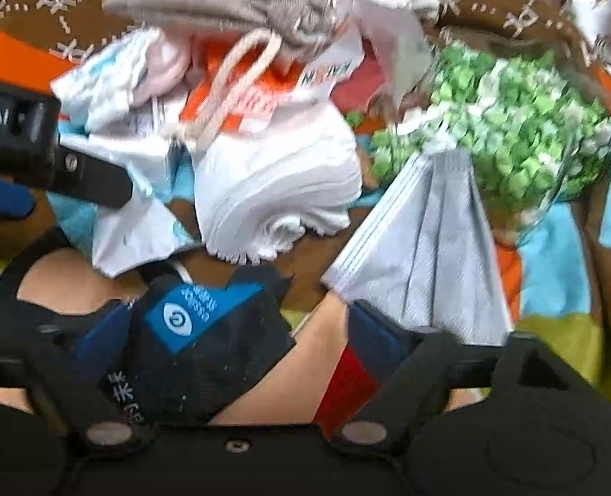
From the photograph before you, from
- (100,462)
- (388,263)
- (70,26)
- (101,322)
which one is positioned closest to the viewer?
(100,462)

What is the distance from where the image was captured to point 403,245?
189 millimetres

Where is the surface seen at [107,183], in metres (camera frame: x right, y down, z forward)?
(-0.074, -0.024, 0.149)

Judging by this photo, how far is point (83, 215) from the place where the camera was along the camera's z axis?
17.1 centimetres

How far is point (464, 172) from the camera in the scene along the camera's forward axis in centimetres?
18.5

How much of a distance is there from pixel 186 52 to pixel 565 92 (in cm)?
21.7

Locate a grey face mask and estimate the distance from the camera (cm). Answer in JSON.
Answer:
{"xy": [428, 244], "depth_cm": 18.8}

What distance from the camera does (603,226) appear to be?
19.7cm

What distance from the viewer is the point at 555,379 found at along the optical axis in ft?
0.256

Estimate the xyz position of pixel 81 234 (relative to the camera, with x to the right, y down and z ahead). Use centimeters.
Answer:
(-9.6, -0.5, 17.1)

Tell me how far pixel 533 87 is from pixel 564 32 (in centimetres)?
8.3

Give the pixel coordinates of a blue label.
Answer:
(202,314)

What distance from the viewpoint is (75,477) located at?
0.046 metres

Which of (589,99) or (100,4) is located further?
(100,4)

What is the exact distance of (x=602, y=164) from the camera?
0.710ft

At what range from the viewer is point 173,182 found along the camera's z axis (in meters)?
0.210

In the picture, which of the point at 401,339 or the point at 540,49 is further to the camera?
the point at 540,49

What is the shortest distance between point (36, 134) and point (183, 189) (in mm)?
107

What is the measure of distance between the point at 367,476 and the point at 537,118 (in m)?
0.209
